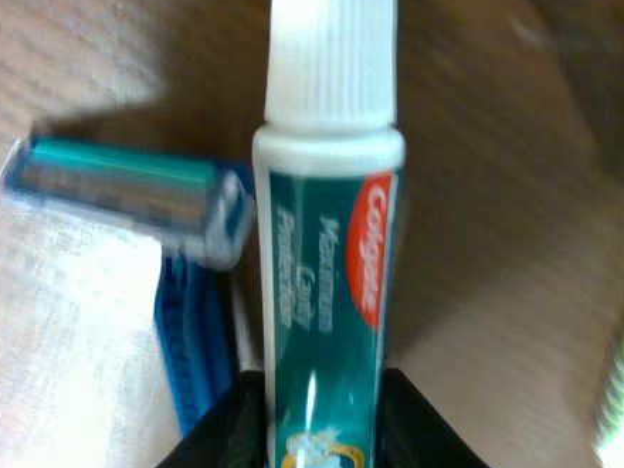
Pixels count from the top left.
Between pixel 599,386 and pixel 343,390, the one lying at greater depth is pixel 599,386.
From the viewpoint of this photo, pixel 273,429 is eighty millimetres away.
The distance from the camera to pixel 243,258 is ninety millimetres.
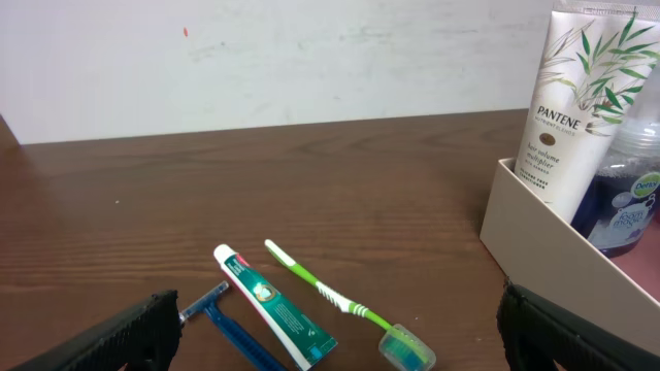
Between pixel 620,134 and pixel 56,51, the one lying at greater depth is pixel 56,51.
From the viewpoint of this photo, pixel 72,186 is four hundred eighty-two millimetres away.
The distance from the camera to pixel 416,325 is two hundred sixty-six millimetres.
